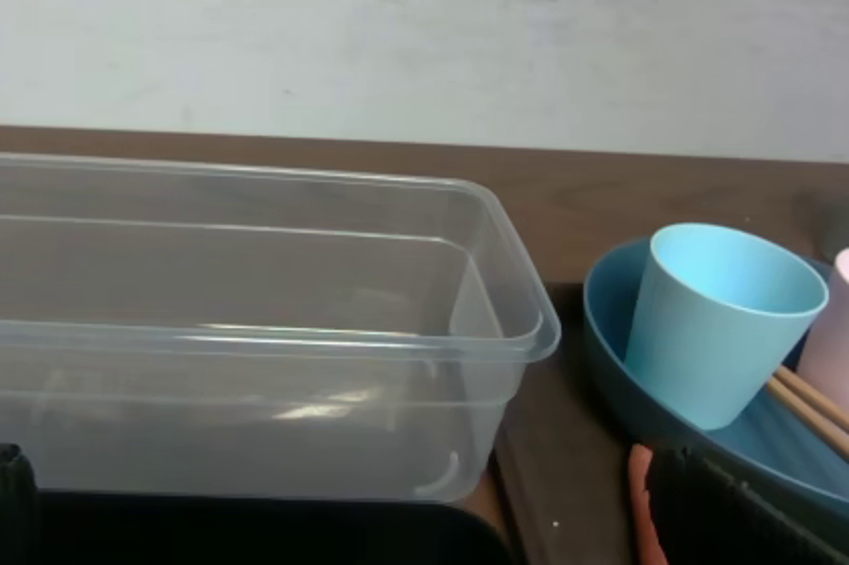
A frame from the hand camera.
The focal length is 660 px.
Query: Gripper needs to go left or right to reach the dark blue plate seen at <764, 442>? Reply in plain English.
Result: Pretty sure it's right.
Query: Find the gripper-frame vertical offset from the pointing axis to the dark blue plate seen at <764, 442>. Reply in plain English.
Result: It's 15.9 cm down in the gripper's frame.
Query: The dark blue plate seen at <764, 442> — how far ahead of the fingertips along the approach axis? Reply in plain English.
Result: About 17.7 cm, forward only.
